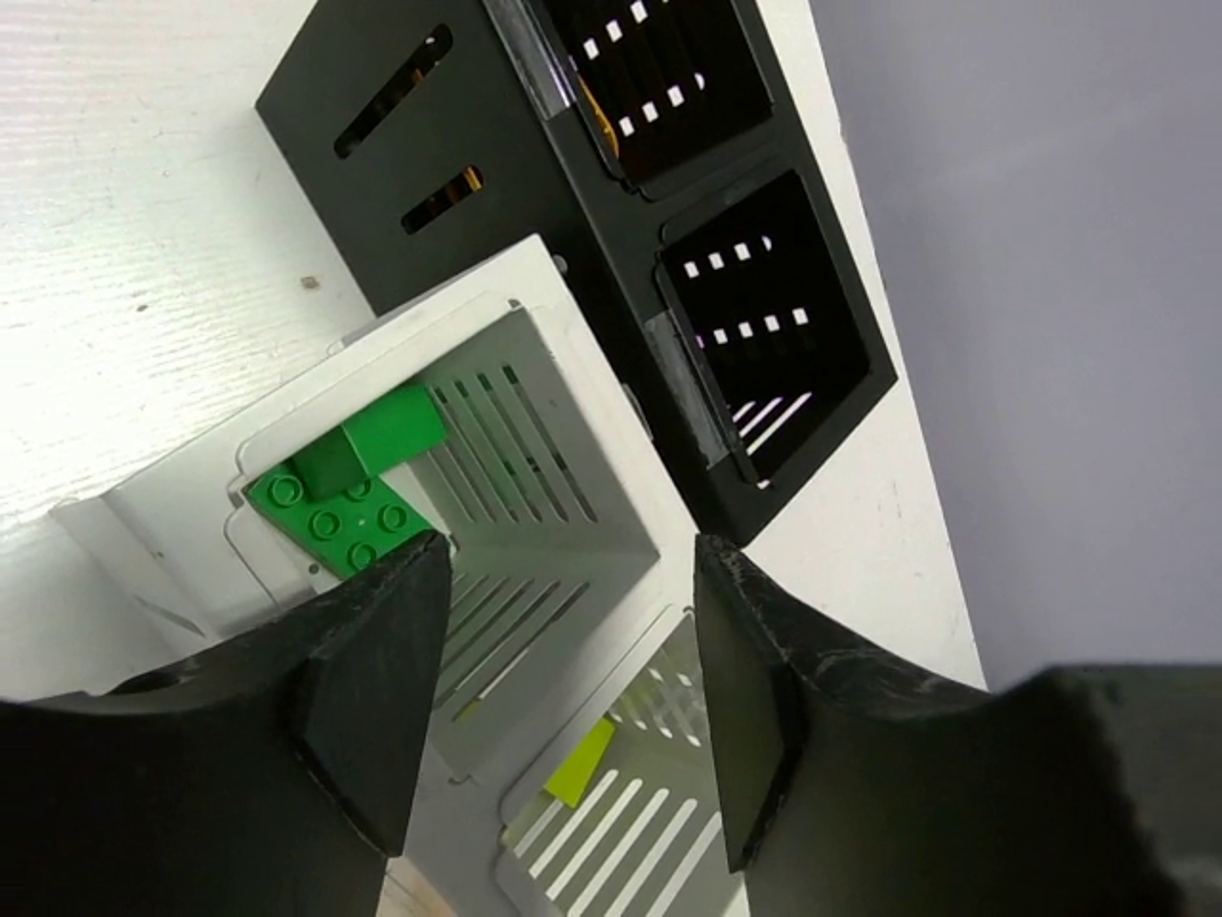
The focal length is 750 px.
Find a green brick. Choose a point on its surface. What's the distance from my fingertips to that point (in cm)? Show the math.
Where the fingertips would meet: pixel (569, 550), depth: about 14.9 cm
Green brick: pixel (401, 425), depth: about 21.5 cm
Forward = object depth - fingertip depth = 21.5 - 14.9 = 6.6 cm
Right of the fingertips: about -5.0 cm
Down from the fingertips: about -2.8 cm
Straight-line distance = sqrt(forward^2 + right^2 + down^2) = sqrt(6.6^2 + (-5.0)^2 + (-2.8)^2) = 8.7 cm
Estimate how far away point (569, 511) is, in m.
0.210
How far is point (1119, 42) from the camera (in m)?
0.429
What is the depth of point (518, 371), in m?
0.189
